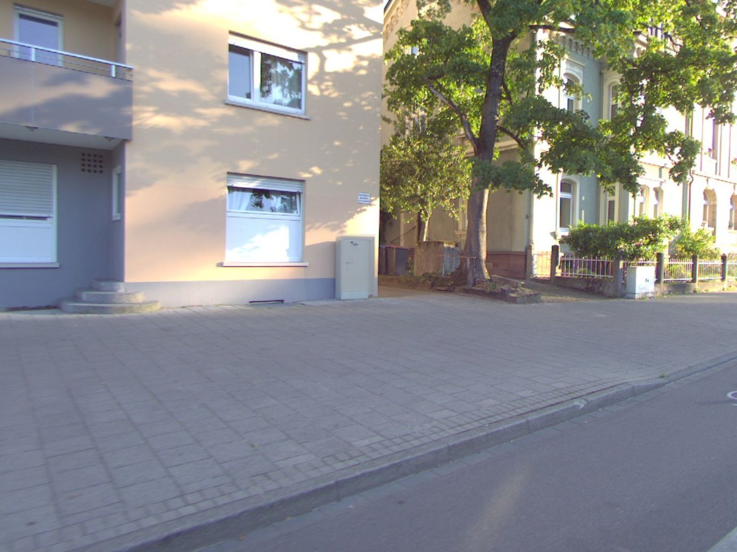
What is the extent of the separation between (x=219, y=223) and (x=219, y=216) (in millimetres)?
139

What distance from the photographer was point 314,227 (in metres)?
12.1

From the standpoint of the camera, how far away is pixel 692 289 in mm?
17898

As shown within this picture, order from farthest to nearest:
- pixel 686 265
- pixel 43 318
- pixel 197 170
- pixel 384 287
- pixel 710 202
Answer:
pixel 710 202 → pixel 686 265 → pixel 384 287 → pixel 197 170 → pixel 43 318

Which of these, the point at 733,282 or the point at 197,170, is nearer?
the point at 197,170

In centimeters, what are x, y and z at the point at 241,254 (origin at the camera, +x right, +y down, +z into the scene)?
(-265, -45, 1135)

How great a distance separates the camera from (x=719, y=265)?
63.2ft

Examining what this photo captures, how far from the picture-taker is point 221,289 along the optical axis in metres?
11.0

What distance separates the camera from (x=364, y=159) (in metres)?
12.7

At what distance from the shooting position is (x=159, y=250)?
1031 cm

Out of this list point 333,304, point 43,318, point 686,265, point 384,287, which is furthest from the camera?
point 686,265

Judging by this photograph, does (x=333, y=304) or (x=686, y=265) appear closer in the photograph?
(x=333, y=304)

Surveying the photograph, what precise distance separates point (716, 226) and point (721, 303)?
15.9 m

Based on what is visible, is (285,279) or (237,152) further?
(285,279)

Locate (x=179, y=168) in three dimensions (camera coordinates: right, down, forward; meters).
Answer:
(-3.60, -1.99, 10.38)

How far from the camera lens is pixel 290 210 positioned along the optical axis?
40.0ft

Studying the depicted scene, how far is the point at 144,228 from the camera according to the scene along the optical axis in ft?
33.3

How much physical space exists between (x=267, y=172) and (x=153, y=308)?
352cm

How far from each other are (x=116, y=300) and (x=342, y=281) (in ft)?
15.1

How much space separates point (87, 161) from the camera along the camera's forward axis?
10.8 m

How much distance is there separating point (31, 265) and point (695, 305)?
15560mm

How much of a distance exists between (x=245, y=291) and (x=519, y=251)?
10.8m

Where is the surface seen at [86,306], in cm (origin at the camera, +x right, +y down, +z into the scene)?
(-477, 50, 938)
